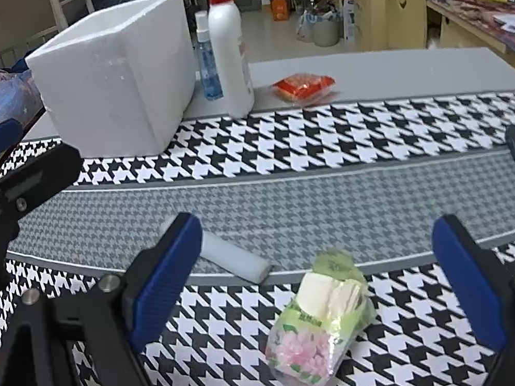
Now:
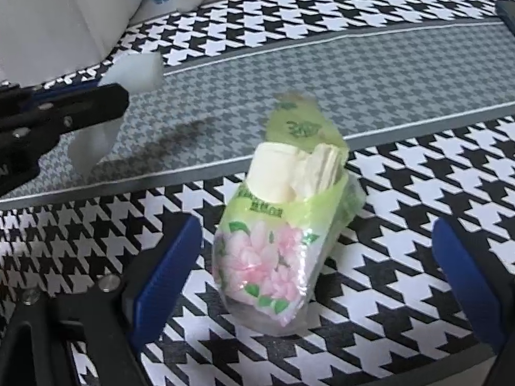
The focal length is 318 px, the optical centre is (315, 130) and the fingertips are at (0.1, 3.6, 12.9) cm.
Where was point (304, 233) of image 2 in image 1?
[334, 337]
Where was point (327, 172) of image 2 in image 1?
[352, 300]
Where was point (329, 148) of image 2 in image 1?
[355, 283]
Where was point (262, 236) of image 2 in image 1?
[306, 335]
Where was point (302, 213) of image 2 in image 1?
[334, 326]
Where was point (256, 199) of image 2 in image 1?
[303, 312]
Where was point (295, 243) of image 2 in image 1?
[329, 343]
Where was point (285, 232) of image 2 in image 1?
[322, 335]
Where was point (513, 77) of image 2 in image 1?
[506, 209]
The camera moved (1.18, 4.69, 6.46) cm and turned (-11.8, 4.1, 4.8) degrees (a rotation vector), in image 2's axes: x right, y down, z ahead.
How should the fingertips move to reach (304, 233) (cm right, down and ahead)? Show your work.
Match in image 1: (334, 337)
Lens distortion: too large to triangulate
Depth ≈ 11.1 cm
Right of the camera = (x − centre x) × depth ÷ focal length = (304 − 315) × 11.1 ÷ 318 = -0.4 cm
Down from the camera = (y − centre y) × depth ÷ focal length = (233 − 130) × 11.1 ÷ 318 = 3.6 cm
Offset = (right, down, depth) − fingertips = (-0.4, 3.6, 11.1) − (0.1, 3.6, 12.9) = (-0.5, 0.0, -1.8) cm
Between the fingers? yes
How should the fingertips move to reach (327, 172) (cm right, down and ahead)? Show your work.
Match in image 1: (352, 300)
Lens distortion: too large to triangulate
Depth ≈ 12.5 cm
Right of the camera = (x − centre x) × depth ÷ focal length = (327 − 315) × 12.5 ÷ 318 = 0.5 cm
Down from the camera = (y − centre y) × depth ÷ focal length = (172 − 130) × 12.5 ÷ 318 = 1.7 cm
Offset = (right, down, depth) − fingertips = (0.5, 1.7, 12.5) − (0.1, 3.6, 12.9) = (0.4, -1.9, -0.4) cm
Between the fingers? no
